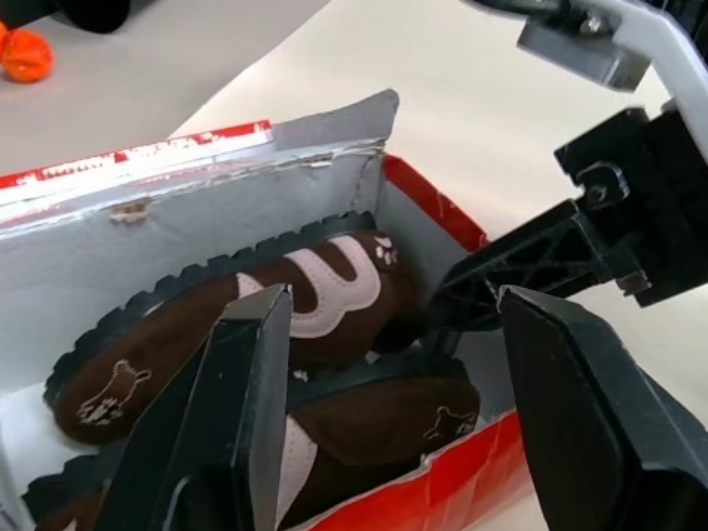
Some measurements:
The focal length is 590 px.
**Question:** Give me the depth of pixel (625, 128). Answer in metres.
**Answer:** 0.178

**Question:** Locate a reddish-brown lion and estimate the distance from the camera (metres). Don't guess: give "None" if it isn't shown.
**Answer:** None

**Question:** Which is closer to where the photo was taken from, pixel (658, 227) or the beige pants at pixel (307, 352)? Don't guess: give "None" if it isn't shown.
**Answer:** None

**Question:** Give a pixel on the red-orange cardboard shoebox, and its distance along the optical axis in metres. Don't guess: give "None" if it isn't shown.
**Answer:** (397, 509), 0.150 m

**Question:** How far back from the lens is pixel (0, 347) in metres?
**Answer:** 0.220

